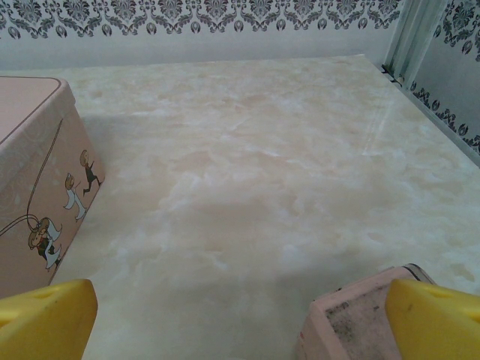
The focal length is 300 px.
Measure the sideways offset of the pink tin at (52, 175) from the jaws. -> 11.6 cm to the left
How far is the pink tin at (52, 175) beyond where the jaws currently end, along the gripper axis? -> 9.6 cm
